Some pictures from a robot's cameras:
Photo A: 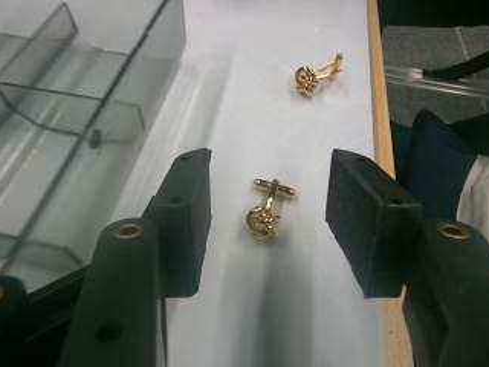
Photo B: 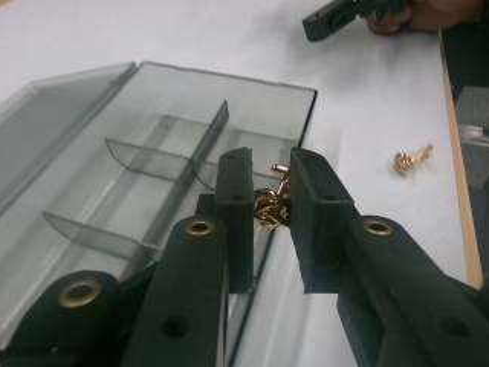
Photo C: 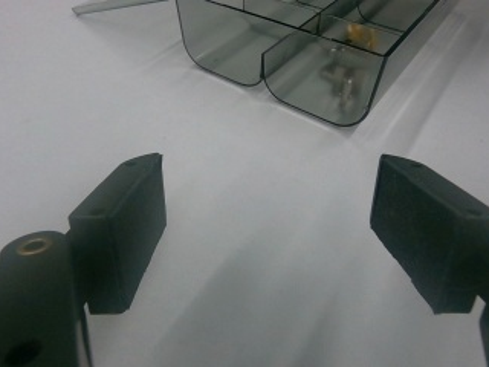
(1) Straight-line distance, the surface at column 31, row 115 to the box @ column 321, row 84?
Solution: 160 millimetres
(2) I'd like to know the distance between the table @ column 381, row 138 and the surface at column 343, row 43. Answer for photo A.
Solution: 74 millimetres
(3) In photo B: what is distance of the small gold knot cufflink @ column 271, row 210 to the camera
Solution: 105 millimetres
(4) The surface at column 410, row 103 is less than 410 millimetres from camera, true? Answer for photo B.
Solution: yep
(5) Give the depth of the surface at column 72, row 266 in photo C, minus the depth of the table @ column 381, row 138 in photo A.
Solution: -93 millimetres
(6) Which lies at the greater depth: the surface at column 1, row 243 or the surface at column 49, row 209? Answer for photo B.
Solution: the surface at column 49, row 209
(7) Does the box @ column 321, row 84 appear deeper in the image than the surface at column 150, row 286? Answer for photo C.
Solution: yep
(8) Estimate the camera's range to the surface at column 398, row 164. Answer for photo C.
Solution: 90 millimetres
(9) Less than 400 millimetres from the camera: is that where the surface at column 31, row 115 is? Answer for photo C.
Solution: yep
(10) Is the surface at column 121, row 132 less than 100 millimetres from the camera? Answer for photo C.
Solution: nope
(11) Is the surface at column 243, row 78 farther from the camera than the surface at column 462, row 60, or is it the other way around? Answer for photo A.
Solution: the surface at column 462, row 60
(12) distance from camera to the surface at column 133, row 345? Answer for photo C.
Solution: 106 millimetres
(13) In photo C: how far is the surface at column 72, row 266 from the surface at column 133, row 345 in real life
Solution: 54 millimetres
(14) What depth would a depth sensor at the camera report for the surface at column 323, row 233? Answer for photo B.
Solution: 80 millimetres
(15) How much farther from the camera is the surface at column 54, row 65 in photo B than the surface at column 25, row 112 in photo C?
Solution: 129 millimetres
